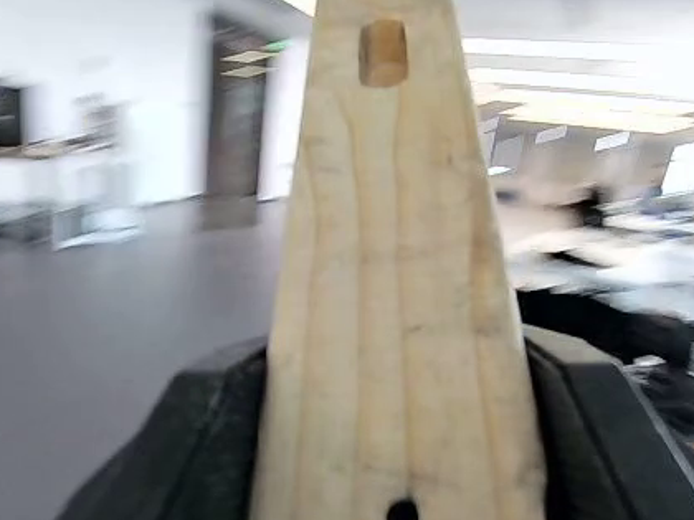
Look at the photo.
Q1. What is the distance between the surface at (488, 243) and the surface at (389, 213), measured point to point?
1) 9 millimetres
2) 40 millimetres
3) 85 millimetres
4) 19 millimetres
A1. 4

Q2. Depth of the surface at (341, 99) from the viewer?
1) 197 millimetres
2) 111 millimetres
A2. 2

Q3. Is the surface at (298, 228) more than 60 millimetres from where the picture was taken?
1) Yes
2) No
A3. 1

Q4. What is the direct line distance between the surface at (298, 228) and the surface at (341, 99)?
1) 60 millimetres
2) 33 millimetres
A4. 2

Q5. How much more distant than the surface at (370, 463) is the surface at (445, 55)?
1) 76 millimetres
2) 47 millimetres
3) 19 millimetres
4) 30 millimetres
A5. 2

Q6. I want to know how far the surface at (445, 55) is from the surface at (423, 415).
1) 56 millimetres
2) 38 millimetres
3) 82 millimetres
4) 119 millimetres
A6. 3

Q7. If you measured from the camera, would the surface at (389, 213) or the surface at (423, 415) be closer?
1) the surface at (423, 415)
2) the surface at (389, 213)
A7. 1

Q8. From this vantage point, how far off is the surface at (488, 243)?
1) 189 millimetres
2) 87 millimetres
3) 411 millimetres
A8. 2

